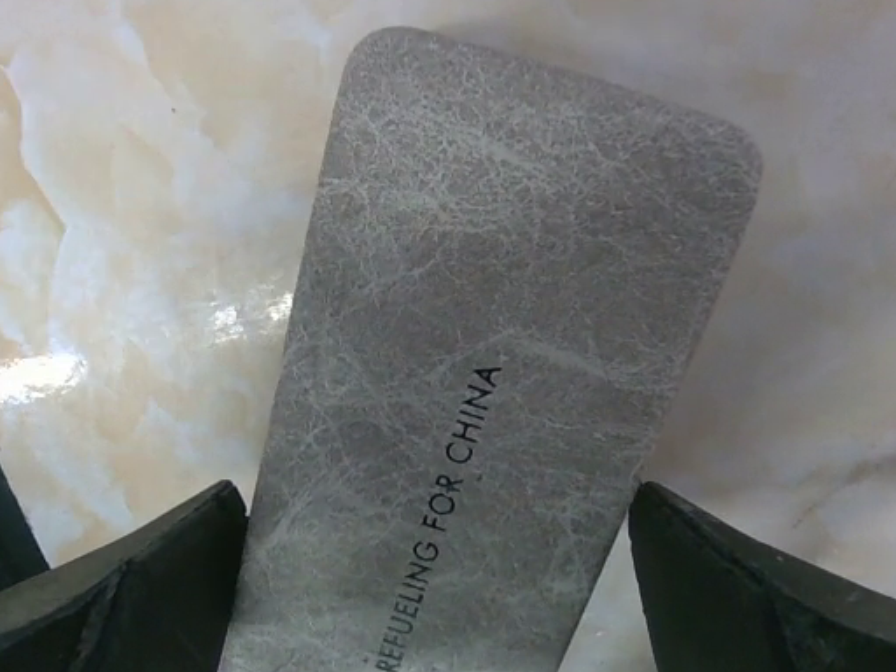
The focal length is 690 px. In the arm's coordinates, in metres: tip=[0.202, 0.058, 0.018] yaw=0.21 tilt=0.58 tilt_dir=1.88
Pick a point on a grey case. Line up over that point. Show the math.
Grey case: at (525, 224)
Where the gripper would land: (436, 496)
Gap right in the image ~ 0.016 m
Gap up in the image ~ 0.058 m
Image right, in the arm's axes = (cos(yaw), sin(yaw)) = (cos(0.21), sin(0.21)) = (0.978, 0.208)
Image up, in the arm's axes = (-sin(yaw), cos(yaw)) = (-0.208, 0.978)
Move = gap right * image right + gap up * image up = 0.016 * (0.978, 0.208) + 0.058 * (-0.208, 0.978) = (0.004, 0.060) m
New position = tip + move = (0.202, 0.058) + (0.004, 0.060) = (0.206, 0.118) m
Distance to move = sqrt(0.004**2 + 0.060**2) = 0.060 m
Already lined up (within 0.02 m)? 0.060 >= 0.02, so no
